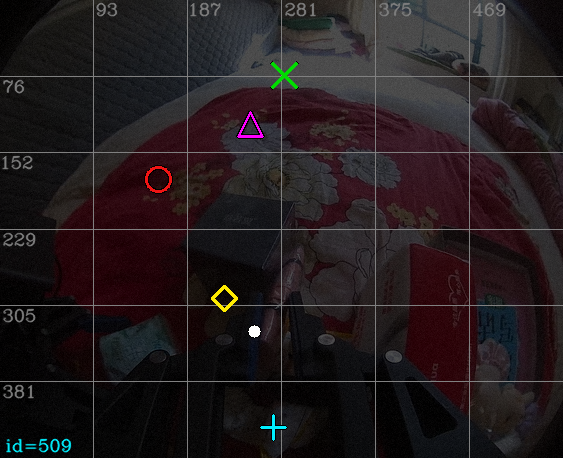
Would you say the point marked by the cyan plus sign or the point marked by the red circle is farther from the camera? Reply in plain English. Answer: Measured from the camera, the farther of the point marked by the cyan plus sign and the point marked by the red circle is the point marked by the red circle.
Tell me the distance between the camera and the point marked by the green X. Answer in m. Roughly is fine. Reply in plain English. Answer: The picture puts the point marked by the green X at a depth of 0.71 m.
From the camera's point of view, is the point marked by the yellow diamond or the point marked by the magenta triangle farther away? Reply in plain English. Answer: Comparing the point marked by the yellow diamond and the point marked by the magenta triangle, the more distant object is the point marked by the magenta triangle.
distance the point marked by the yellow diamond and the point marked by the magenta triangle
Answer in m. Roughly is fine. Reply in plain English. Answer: The estimated distance from the point marked by the magenta triangle to the point marked by the yellow diamond is 0.37 m.
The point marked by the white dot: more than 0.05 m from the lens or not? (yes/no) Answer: Yes.
